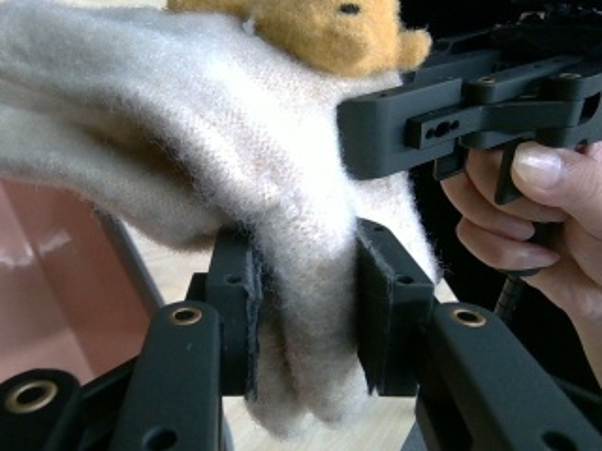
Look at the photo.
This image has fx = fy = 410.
### Depth reading at the fuzzy cream glove at pixel column 177, row 141? A rough figure will do.
8 centimeters

### camera to the surface at column 452, row 414 distance pls
A rough figure will do.
7 centimeters

### Is the surface at column 275, row 309 less than 13 centimeters away from where the picture was taken?
Yep

### how far apart the surface at column 388, row 294 and the fuzzy cream glove at pixel column 177, row 141
A rough figure will do.
5 centimeters

